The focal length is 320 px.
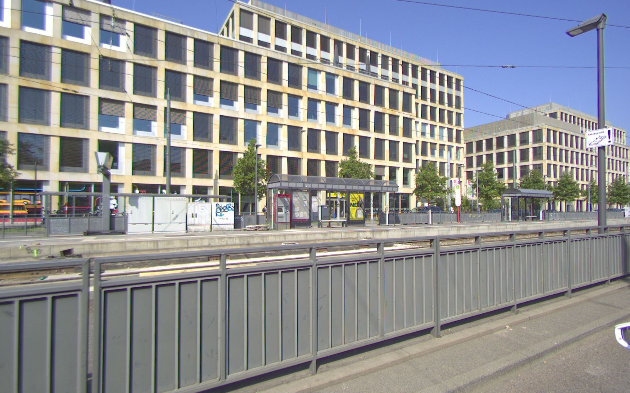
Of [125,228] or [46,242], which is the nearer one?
[46,242]

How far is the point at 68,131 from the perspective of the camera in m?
28.0

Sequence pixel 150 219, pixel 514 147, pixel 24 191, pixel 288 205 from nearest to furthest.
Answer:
pixel 150 219, pixel 288 205, pixel 24 191, pixel 514 147

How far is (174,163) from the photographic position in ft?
107

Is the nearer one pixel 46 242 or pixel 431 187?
pixel 46 242

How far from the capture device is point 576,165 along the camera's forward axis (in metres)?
79.3

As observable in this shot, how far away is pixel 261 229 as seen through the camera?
16.3 meters

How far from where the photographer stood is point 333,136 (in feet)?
141

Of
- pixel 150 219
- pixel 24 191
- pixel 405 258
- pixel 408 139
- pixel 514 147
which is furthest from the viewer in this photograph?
pixel 514 147

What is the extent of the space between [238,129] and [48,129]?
16.5m

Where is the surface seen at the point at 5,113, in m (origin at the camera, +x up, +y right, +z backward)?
(6.62, -25.25, -26.14)

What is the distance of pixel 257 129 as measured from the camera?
122 feet

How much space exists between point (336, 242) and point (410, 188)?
37844 mm

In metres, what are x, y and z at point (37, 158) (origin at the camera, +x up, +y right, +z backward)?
(3.31, -23.70, -27.34)

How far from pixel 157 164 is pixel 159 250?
22968 mm

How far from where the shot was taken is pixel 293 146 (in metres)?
39.7

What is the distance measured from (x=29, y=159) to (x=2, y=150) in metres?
6.69

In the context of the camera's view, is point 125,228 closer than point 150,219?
Yes

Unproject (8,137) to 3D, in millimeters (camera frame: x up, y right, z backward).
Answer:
(4790, -24902, -26035)

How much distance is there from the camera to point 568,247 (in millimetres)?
4763

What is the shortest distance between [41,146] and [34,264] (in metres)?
24.6

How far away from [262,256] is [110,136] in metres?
26.6

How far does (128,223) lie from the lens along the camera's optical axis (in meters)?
14.9
